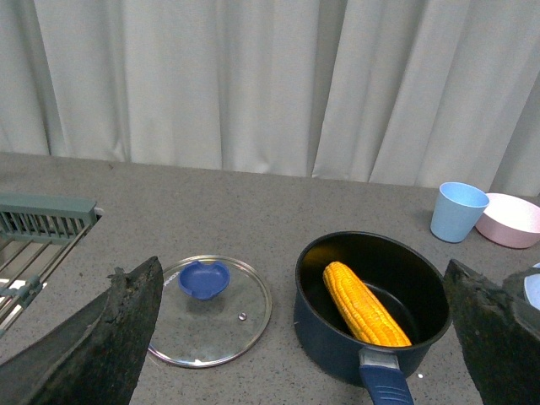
Input: Where in the image do you see the grey rack, and how far from the camera (in inches)?
Output: x=42, y=220, 24.1 inches
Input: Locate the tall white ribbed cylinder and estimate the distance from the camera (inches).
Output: not found
Input: Estimate how far from the lens the pot near x=337, y=355 is.
Output: 13.1 inches
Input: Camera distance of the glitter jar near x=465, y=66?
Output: not in view
